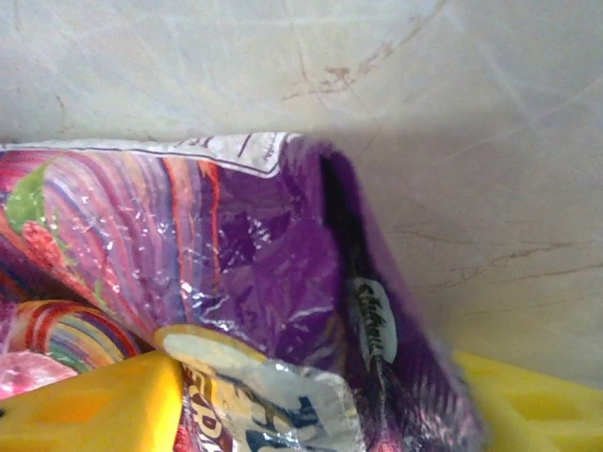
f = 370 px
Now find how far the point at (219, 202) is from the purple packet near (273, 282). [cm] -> 1.6 cm
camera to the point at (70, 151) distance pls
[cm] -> 6.9 cm
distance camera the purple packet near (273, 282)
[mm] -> 59 mm
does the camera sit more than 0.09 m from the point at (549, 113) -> no
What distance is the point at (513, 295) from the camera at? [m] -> 0.064 m
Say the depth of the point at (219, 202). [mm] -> 60 mm
